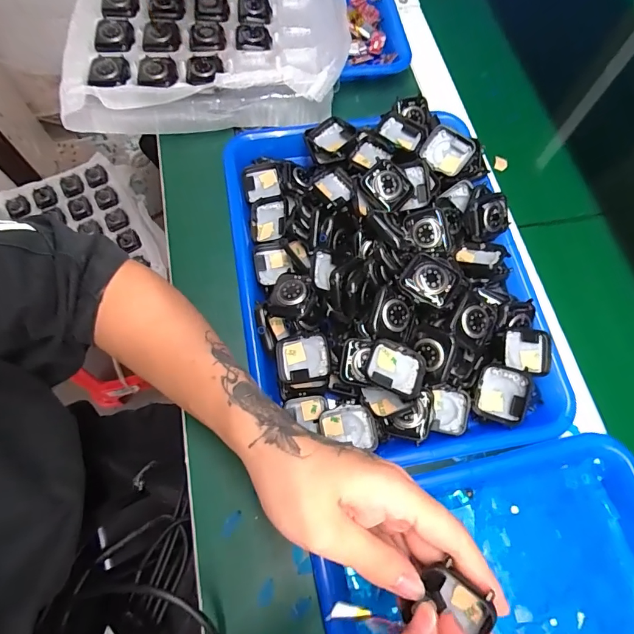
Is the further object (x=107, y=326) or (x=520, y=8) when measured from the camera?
(x=520, y=8)

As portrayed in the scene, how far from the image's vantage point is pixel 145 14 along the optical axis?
458 millimetres

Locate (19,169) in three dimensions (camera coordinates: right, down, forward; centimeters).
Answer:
(-75.9, -37.7, 105.5)

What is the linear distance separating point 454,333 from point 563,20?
2.179ft

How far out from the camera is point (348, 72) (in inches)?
17.55

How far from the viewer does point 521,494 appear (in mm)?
319

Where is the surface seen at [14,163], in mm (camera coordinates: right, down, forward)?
(-766, -389, 1048)

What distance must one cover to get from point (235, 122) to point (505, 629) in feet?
1.633

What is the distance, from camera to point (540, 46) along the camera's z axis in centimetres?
70.2

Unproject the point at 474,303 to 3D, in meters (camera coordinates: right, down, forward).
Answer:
(0.124, -0.010, 0.324)

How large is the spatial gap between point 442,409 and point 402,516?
14.0cm

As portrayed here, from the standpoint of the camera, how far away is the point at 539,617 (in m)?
0.289

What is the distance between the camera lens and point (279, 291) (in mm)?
340

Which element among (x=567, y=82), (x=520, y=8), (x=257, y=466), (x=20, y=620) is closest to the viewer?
(x=257, y=466)

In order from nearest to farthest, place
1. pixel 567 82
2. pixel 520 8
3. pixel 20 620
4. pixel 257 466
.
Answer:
pixel 257 466
pixel 20 620
pixel 520 8
pixel 567 82

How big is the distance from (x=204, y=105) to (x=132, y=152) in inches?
43.18

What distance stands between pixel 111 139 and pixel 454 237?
4.396 feet

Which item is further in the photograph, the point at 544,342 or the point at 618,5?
the point at 618,5

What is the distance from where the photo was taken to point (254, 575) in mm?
304

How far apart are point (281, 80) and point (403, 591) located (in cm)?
42.8

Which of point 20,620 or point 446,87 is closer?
point 20,620

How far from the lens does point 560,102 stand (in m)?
0.795

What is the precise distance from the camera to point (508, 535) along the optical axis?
30.8 cm
